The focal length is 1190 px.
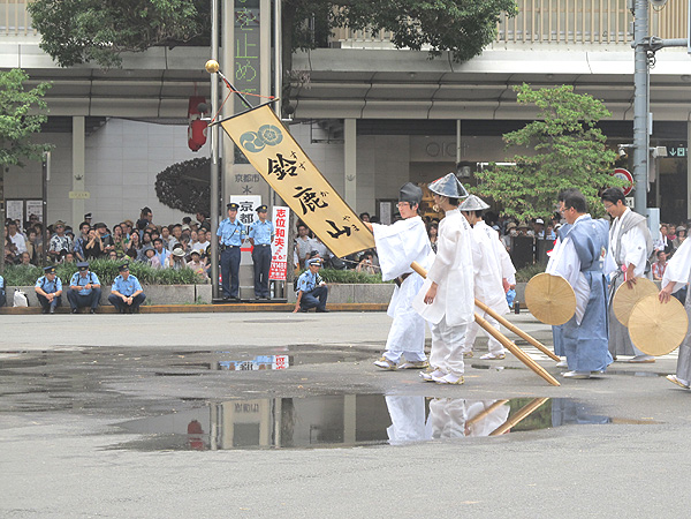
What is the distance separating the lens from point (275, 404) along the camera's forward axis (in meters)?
9.70

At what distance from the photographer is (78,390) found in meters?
10.6

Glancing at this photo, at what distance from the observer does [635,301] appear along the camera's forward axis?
41.9 feet

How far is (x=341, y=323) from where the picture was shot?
64.8ft

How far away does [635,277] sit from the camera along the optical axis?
12867 mm

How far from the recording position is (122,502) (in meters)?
6.09

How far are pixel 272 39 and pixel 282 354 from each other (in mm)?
12888

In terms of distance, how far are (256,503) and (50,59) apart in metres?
27.4

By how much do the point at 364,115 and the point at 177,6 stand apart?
7.93 meters

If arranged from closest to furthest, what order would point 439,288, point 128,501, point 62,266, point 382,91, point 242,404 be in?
point 128,501 → point 242,404 → point 439,288 → point 62,266 → point 382,91

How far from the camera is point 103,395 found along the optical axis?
405 inches

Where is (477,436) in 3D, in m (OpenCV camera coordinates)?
(0.91, 1.22, 8.22)

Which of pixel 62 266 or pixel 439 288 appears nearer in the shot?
pixel 439 288

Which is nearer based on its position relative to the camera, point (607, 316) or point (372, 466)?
point (372, 466)

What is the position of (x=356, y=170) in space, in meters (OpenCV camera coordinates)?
(0.32, -2.63, 35.16)

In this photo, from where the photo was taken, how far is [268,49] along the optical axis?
83.4 ft

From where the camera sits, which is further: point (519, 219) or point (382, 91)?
point (382, 91)

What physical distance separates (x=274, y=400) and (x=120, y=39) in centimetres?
2060

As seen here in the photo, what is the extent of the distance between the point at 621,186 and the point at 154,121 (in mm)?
13935

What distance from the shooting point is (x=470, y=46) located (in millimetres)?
31500

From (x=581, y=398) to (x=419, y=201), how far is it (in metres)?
3.25

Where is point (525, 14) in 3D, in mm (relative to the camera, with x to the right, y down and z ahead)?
(5082, -6900, 33688)

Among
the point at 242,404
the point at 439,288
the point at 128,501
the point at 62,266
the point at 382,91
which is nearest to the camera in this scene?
the point at 128,501
